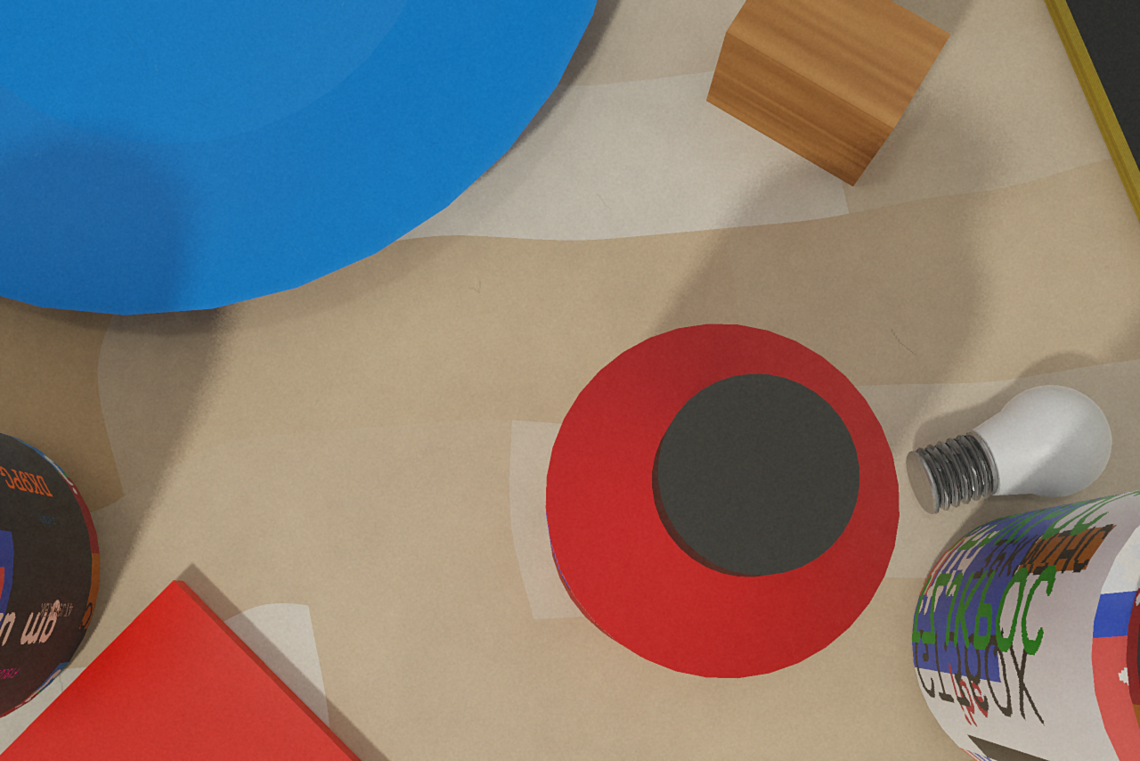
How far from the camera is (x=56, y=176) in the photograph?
0.33 metres

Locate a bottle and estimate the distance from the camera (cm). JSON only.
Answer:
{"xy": [721, 501], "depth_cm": 18.8}

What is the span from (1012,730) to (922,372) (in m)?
0.11

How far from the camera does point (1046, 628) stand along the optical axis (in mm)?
231

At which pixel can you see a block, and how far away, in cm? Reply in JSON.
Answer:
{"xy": [825, 75], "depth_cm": 30.3}

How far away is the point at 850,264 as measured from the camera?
34.0cm

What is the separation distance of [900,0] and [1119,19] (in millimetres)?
58

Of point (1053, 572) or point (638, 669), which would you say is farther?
point (638, 669)

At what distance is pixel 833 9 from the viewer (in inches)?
12.06

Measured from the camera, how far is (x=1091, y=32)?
13.49 inches

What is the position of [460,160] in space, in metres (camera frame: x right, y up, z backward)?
(-0.027, 0.055, -0.320)

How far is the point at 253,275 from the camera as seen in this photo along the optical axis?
1.031 feet

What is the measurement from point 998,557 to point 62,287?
0.23 m

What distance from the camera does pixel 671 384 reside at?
218mm

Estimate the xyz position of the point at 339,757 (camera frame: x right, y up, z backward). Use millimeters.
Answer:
(-56, -91, -309)

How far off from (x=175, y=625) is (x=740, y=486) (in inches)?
7.11

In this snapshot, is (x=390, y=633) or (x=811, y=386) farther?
(x=390, y=633)

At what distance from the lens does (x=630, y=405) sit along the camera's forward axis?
0.22 metres
